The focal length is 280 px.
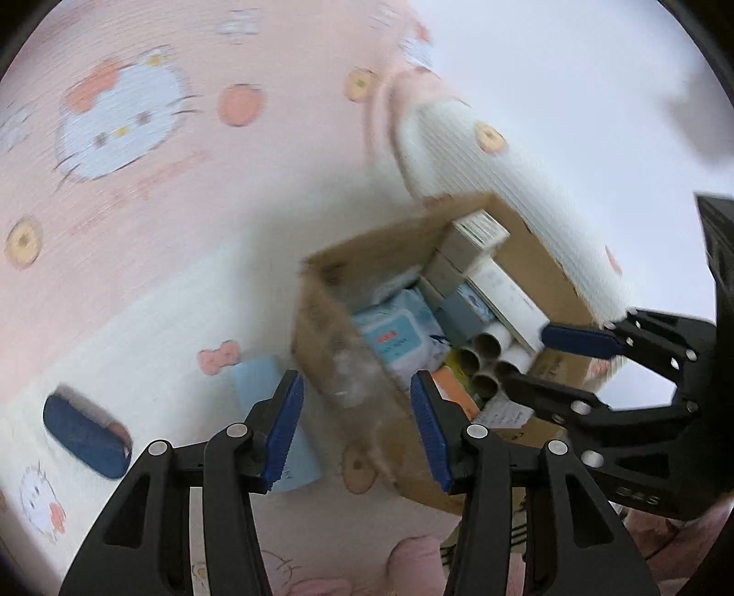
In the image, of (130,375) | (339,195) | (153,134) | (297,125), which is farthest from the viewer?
(339,195)

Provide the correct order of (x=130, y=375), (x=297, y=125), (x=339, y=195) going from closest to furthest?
(x=130, y=375)
(x=297, y=125)
(x=339, y=195)

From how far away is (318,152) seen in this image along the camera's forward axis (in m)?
0.41

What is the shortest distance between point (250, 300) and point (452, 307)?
279mm

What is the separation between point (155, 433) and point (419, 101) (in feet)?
1.99

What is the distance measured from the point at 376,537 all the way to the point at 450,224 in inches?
16.51

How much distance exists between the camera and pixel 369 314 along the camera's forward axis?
14.19 inches

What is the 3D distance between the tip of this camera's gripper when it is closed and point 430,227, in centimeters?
22.7

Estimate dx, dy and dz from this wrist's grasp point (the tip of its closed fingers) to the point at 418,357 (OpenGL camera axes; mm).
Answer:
(71, -33, -222)

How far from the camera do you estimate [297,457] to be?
30.7 cm

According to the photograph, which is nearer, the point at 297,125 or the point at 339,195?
the point at 297,125

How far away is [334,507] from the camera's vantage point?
288mm

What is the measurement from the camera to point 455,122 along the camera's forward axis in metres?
0.35

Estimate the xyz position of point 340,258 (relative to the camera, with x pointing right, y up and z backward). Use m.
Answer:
(-0.020, 0.040, -0.240)

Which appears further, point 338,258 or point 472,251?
point 472,251

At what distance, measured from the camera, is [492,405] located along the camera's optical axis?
311 millimetres

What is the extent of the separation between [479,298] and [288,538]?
0.40 metres

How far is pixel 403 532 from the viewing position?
292 millimetres

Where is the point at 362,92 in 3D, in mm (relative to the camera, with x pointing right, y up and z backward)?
(-1, 367, -384)

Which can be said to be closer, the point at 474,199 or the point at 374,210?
the point at 474,199

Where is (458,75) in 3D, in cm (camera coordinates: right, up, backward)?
(17.5, 41.9, -36.3)

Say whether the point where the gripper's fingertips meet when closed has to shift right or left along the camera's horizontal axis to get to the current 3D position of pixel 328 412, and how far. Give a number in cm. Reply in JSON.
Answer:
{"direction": "left", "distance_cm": 4.5}

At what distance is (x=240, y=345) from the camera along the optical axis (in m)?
0.35

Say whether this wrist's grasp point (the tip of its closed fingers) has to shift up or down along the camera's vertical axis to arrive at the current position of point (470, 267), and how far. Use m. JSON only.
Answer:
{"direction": "up", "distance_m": 0.081}

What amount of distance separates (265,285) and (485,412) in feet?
1.14

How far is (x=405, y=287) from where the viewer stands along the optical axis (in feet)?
1.27

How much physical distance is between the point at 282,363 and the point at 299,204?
0.26m
